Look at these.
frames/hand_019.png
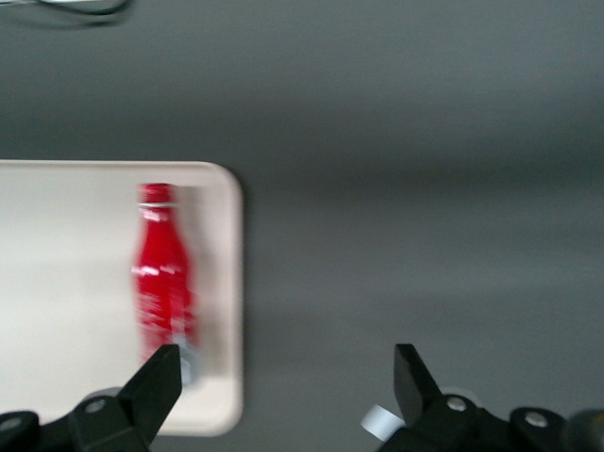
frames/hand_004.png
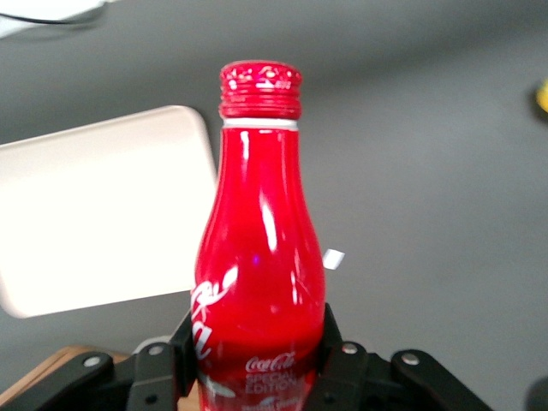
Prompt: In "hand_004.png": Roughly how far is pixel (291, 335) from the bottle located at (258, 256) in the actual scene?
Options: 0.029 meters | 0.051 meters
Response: 0.029 meters

